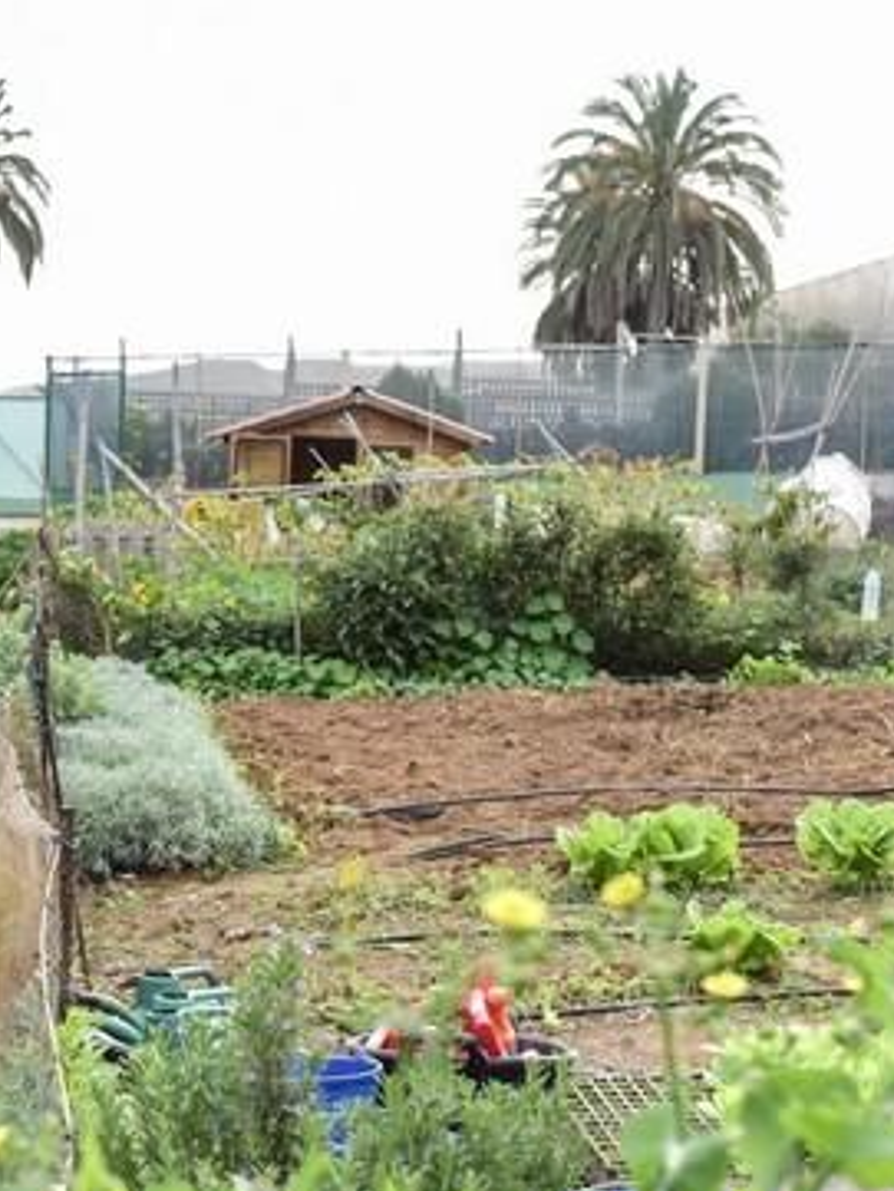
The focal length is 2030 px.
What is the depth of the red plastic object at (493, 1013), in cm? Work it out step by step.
Opposite edges: (489, 975), (489, 1059)
Real size ≈ 19.1 cm
Size in the image = 1059 − 975 = 84 px
Distance from the camera = focal length × real size ÷ size in the image = 2030 × 19.1 ÷ 84 = 461.6 cm
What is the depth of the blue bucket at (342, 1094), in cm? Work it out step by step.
Opposite edges: (341, 1051), (341, 1150)
Real size ≈ 21.8 cm
Size in the image = 1150 − 1051 = 99 px
Distance from the camera = focal length × real size ÷ size in the image = 2030 × 21.8 ÷ 99 = 447.0 cm
